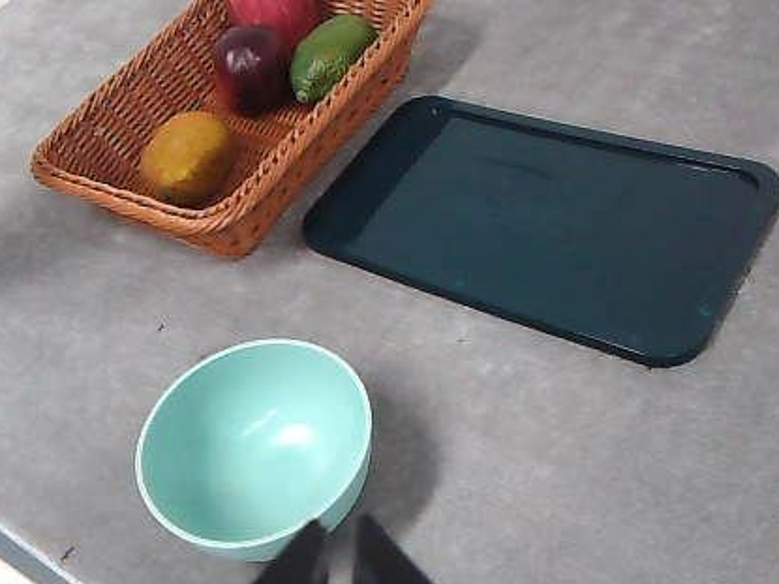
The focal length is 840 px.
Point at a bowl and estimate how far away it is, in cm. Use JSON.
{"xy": [256, 444], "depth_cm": 45.4}
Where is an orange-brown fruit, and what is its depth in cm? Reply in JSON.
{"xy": [188, 156], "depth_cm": 56.7}
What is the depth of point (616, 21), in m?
0.645
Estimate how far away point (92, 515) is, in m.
0.473
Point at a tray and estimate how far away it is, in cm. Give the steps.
Pixel: (549, 224)
Edge pixels: (360, 151), (743, 277)
Size in pixels = sqrt((743 - 360)^2 + (277 - 151)^2) = 403 px
True size ≈ 27.0 cm
Depth = focal length * true size / size in pixels = 840 * 27.0 / 403 = 56.3 cm
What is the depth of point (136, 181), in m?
0.640
